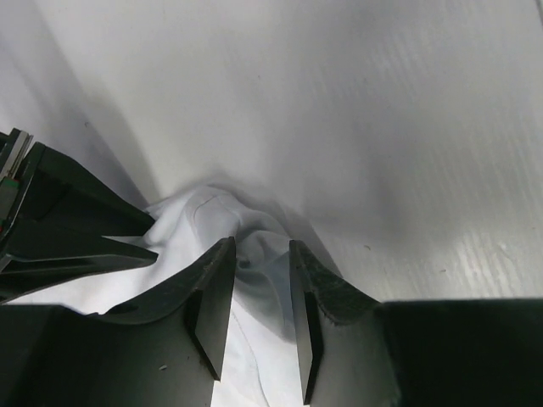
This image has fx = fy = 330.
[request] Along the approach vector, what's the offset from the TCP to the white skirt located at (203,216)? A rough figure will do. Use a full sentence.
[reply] Measured along the approach axis, the fingertips are short of the white skirt located at (203,216) by 29 mm.
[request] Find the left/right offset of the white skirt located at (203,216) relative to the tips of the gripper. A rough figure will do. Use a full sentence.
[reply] The left/right displacement of the white skirt located at (203,216) relative to the tool tip is 33 mm left.
